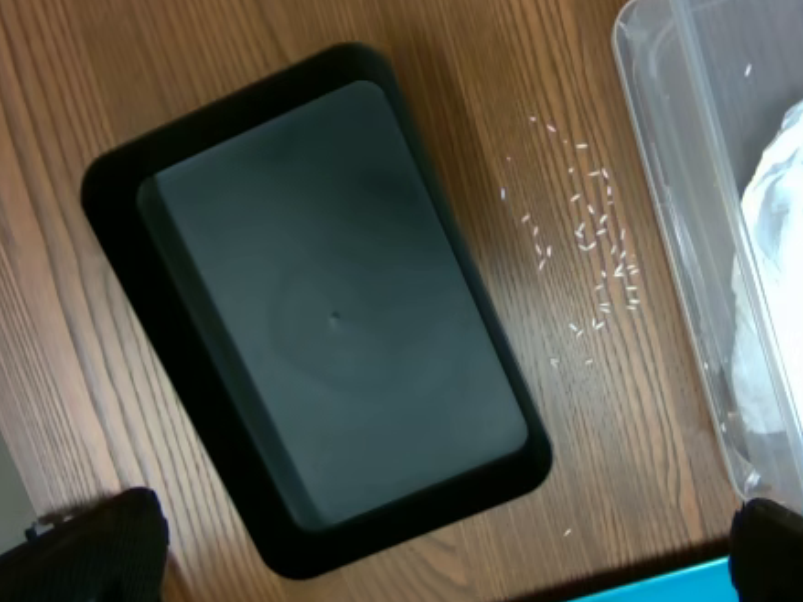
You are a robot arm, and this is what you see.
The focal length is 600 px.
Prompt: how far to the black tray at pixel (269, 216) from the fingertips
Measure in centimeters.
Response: 30.3 centimetres

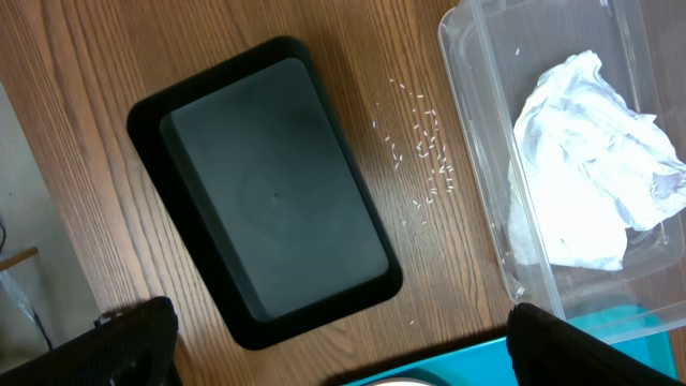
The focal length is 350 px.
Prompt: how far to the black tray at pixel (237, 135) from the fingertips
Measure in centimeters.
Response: 30.4 centimetres

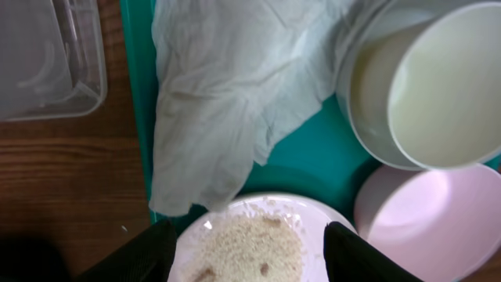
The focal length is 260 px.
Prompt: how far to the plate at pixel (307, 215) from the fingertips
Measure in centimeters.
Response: 15.2 centimetres

